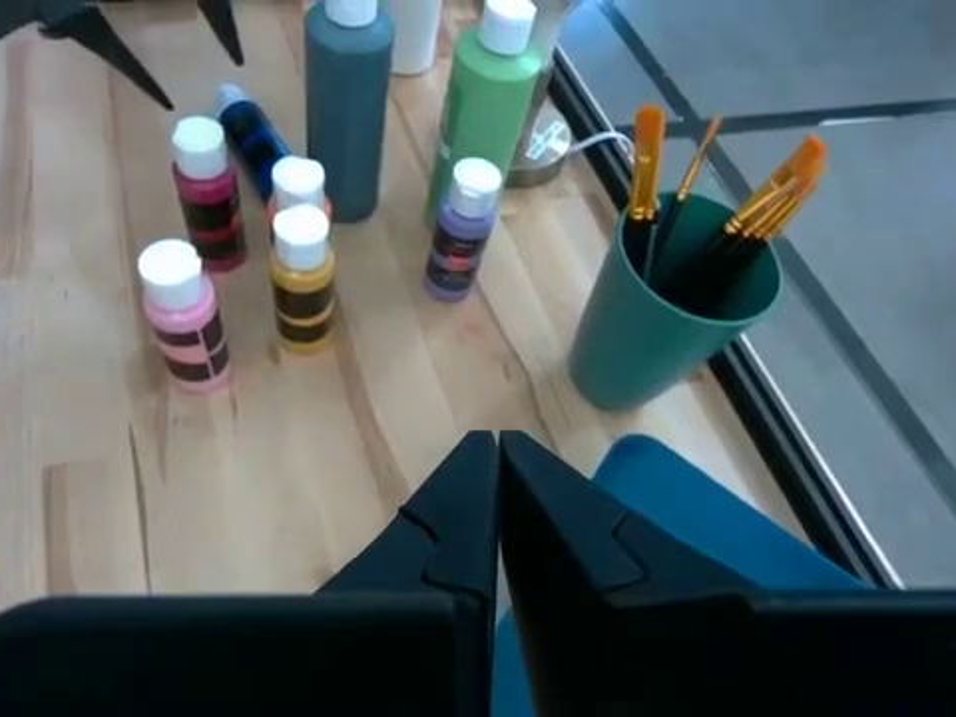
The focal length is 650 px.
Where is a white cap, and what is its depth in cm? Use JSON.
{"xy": [170, 267], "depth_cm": 29.1}
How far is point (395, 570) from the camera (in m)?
0.062
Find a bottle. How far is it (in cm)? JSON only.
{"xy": [339, 136], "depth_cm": 38.7}
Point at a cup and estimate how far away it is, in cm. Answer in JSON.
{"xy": [644, 341], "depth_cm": 32.9}
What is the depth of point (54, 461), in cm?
33.6
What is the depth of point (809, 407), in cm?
149.2
